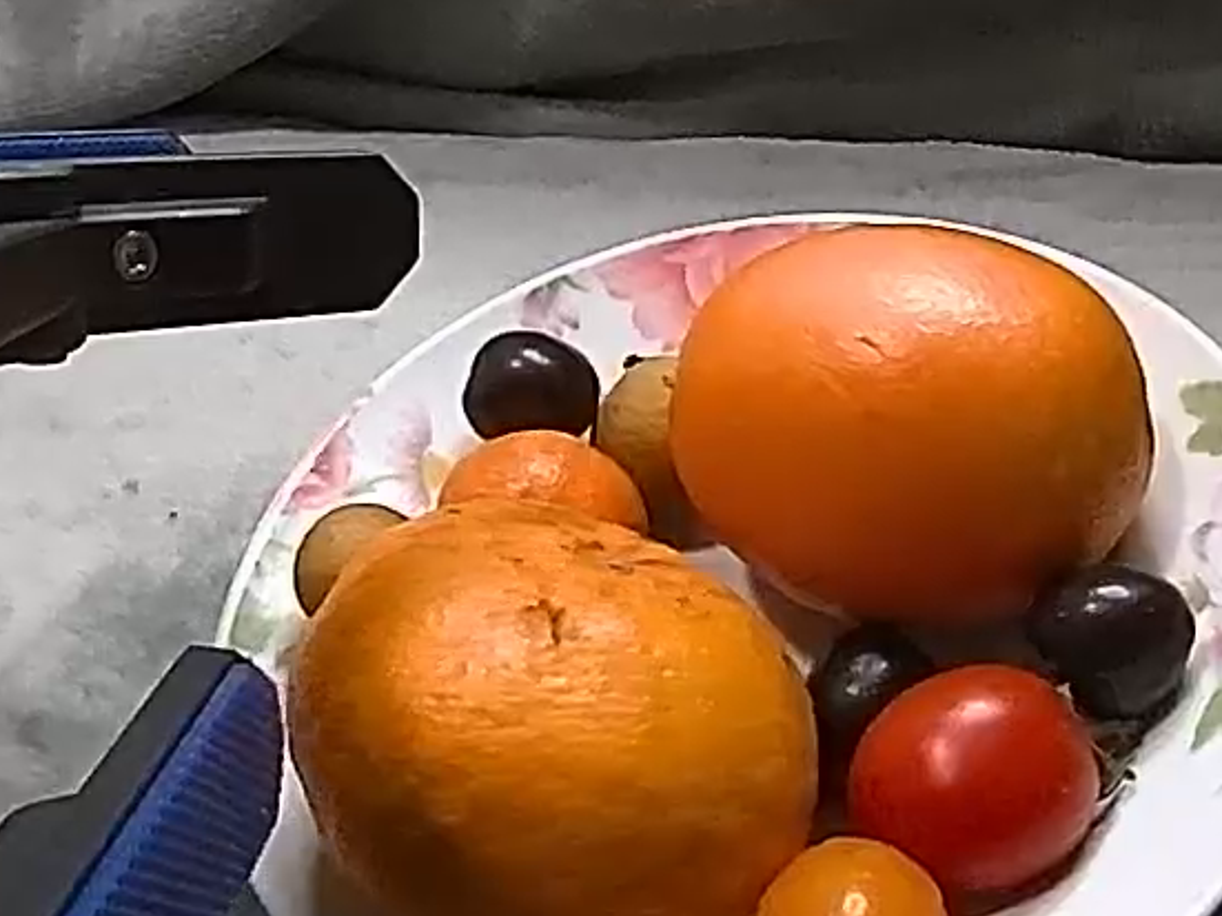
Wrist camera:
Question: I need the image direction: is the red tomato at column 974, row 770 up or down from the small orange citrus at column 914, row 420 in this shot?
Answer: Down.

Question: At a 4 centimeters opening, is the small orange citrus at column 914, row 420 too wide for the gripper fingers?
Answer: Yep.

